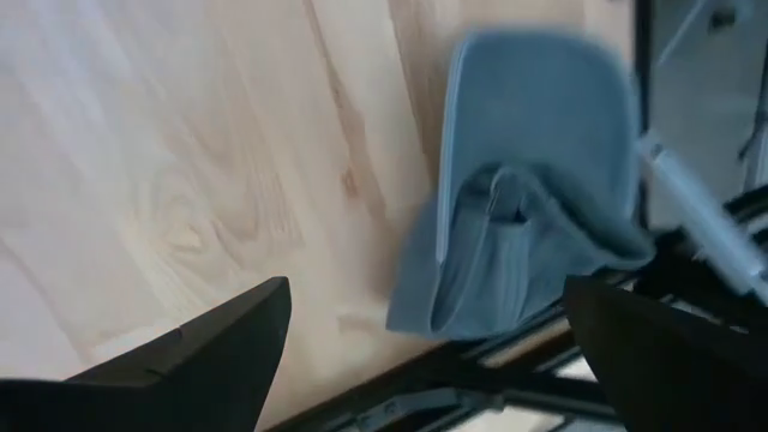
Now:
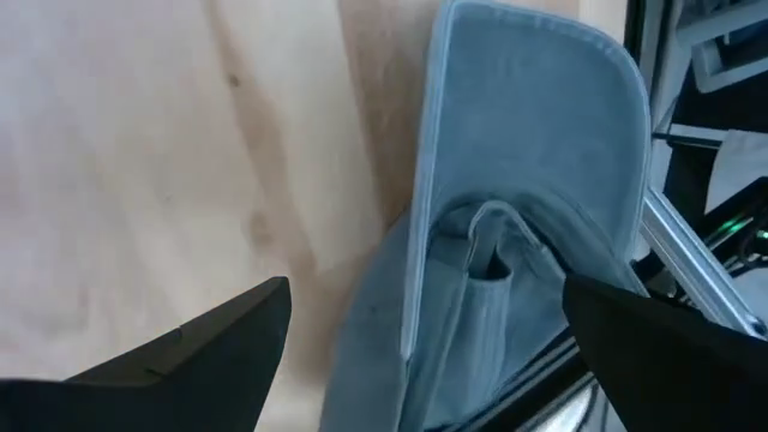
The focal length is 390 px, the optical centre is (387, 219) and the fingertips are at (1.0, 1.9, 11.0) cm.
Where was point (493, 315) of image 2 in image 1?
[515, 250]
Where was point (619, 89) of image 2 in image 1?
[608, 84]
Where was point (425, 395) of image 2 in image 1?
[456, 296]
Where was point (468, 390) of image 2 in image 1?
[497, 311]
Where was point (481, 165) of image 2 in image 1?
[500, 142]
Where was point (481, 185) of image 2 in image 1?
[501, 156]
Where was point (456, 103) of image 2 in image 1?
[475, 99]
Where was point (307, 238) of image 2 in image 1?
[380, 191]
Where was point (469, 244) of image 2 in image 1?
[491, 196]
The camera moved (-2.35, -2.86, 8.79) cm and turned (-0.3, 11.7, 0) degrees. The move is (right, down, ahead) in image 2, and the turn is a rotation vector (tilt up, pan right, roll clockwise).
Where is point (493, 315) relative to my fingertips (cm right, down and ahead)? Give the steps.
Same point in image 1: (515, 250)
Lens distortion: small
Corrected for the turn = (515, 250) rotated by (0.3, -11.7, 0) degrees = (431, 247)
Parallax in y = 247 - 315 = -68 px
Pixels from centre = 247 - 219 = 28 px
Depth = (focal length · move down - pixels from centre · move ahead) / parallax = (390 · (-2.86) - 28 · 8.79) / (-68) = (-1115.4 - 246.12) / (-68) = -1361.52 / (-68) = 20.0 cm
Right of the camera = (x - centre x) · depth / focal length = (493 - 387) · 20.0 / 390 = 5.4 cm
Down from the camera = (y - centre y) · depth / focal length = (315 - 219) · 20.0 / 390 = 4.9 cm
From the fingertips = (right, down, depth) - fingertips = (5.4, 4.9, 20.0) - (1.0, 1.9, 11.0) = (4.4, 3.0, 9.0) cm
Is that point where the fingertips would close? no
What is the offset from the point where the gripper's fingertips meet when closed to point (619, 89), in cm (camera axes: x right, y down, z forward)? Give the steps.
Same point in image 1: (608, 84)
Lens distortion: small
Corrected for the turn = (608, 84) rotated by (0.3, -11.7, 0) degrees = (513, 93)
Parallax in x = 513 - 619 = -106 px
Pixels from centre = 513 - 387 = 126 px
Depth = (focal length · move right - pixels from centre · move ahead) / parallax = (390 · (-2.35) - 126 · 8.79) / (-106) = (-916.5 - 1107.54) / (-106) = -2024.04 / (-106) = 19.1 cm
Right of the camera ≈ 11.5 cm
Down from the camera ≈ -6.5 cm
From the fingertips = (right, down, depth) - fingertips = (11.5, -6.5, 19.1) - (1.0, 1.9, 11.0) = (10.5, -8.4, 8.1) cm
Is that point where the fingertips would close? no
